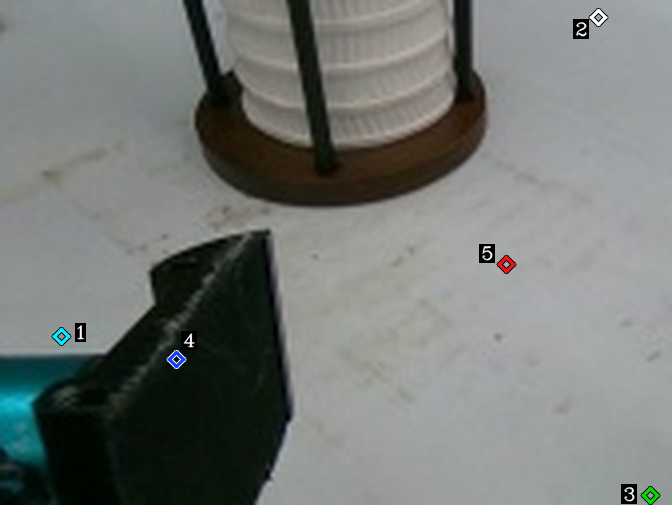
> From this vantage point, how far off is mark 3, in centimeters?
19.4cm
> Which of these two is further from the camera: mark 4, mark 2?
Mark 2
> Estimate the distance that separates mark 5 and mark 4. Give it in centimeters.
19.6cm
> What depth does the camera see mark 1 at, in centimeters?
26.8cm
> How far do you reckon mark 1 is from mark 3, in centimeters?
17.1cm
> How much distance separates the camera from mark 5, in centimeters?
26.7cm
